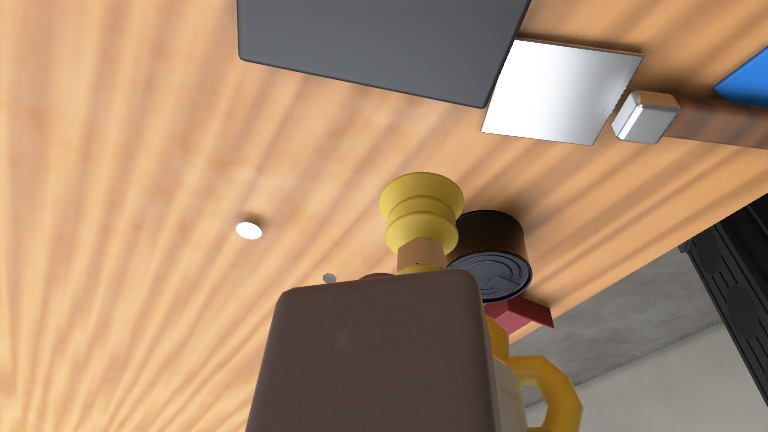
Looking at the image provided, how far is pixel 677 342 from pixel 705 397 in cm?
25.0

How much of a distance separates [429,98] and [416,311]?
9.09 inches

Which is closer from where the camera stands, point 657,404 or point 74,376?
point 74,376

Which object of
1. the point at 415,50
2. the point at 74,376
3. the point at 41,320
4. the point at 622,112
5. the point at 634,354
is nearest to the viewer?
the point at 415,50

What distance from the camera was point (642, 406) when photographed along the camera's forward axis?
6.764ft

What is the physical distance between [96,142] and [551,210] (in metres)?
0.36

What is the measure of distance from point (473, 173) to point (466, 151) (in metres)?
0.02

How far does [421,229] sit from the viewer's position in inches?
4.72

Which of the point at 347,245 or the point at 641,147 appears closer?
the point at 641,147

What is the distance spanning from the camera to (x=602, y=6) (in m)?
0.26

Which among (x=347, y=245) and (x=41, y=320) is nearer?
(x=347, y=245)

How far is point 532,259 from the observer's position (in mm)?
420

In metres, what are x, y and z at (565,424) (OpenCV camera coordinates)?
(0.033, 0.038, 0.083)

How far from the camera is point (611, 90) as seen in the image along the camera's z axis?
28.6 centimetres

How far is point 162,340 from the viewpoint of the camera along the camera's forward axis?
568 millimetres

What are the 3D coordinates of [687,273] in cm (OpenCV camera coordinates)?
(111.2, 21.1, 167.9)

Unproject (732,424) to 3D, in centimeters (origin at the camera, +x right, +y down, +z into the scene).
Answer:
(131.9, 78.9, 173.4)

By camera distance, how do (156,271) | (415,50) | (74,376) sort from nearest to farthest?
1. (415,50)
2. (156,271)
3. (74,376)

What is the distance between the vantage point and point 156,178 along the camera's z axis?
36.6cm

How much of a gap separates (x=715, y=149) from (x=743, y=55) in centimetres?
7.3

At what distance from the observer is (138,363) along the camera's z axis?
620 millimetres

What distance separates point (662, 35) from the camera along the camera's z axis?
0.870 feet

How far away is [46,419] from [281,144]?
31.83 inches
